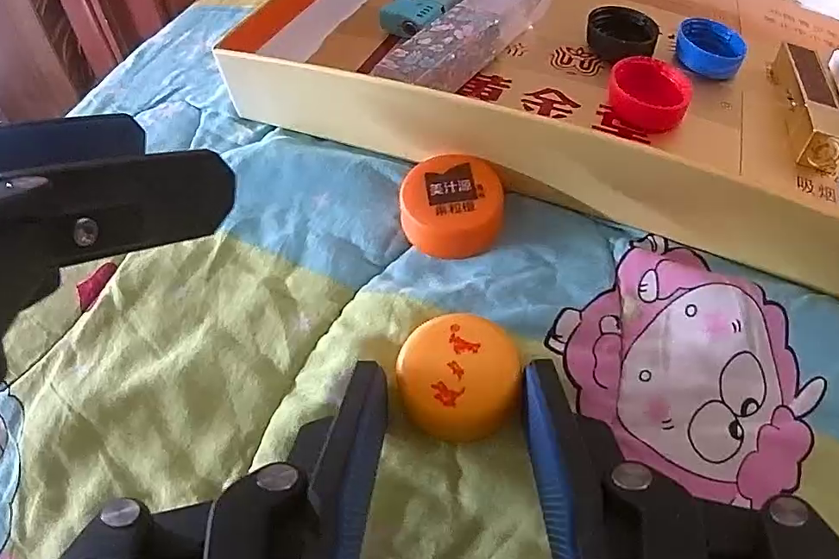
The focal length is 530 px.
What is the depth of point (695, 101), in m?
0.189
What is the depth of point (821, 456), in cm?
10.8
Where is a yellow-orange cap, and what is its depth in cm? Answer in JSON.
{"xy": [460, 366], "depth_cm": 11.9}
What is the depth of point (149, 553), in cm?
5.9
